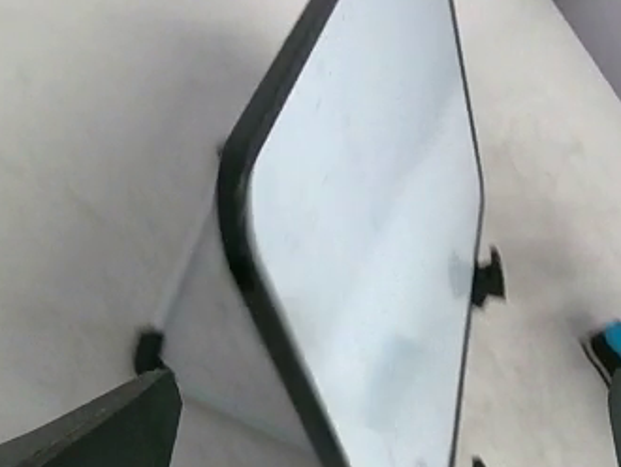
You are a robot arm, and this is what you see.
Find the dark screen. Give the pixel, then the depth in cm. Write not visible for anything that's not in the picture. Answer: not visible
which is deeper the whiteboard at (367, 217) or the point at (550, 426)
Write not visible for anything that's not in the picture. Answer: point at (550, 426)
